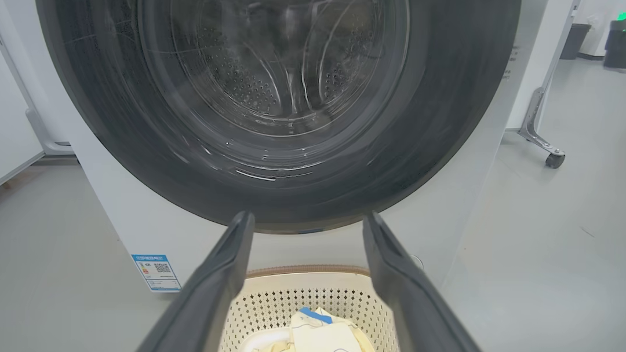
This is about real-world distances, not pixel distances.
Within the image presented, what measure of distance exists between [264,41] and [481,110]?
270 mm

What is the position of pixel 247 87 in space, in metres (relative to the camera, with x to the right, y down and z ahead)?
(-0.091, -0.124, 0.395)

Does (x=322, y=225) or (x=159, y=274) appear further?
(x=159, y=274)

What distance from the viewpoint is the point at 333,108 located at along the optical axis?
40.1 centimetres

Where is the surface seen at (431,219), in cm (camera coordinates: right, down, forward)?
(18.7, 6.9, 45.5)

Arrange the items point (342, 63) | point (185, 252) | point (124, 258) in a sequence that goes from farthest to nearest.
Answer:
point (124, 258)
point (185, 252)
point (342, 63)

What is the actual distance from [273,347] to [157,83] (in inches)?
16.50

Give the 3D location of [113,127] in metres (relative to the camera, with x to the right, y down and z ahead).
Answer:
(-0.238, -0.059, 0.331)

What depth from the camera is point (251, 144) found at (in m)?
0.411

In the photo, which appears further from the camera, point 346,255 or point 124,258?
point 124,258

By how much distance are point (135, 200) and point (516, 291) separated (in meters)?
0.732

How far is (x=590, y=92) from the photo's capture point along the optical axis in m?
1.730

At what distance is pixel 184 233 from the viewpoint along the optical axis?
0.465 m

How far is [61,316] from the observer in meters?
0.541

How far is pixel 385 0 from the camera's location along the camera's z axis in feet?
0.994

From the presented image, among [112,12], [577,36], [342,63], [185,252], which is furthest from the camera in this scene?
[577,36]

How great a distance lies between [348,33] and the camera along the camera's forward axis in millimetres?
347

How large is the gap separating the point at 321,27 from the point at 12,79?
1.173m

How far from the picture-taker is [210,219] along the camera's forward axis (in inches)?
15.78

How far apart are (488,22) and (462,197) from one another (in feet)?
0.818

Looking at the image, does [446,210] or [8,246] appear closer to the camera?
[446,210]

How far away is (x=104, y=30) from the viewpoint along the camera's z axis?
290mm

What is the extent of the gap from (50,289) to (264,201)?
1.946 feet
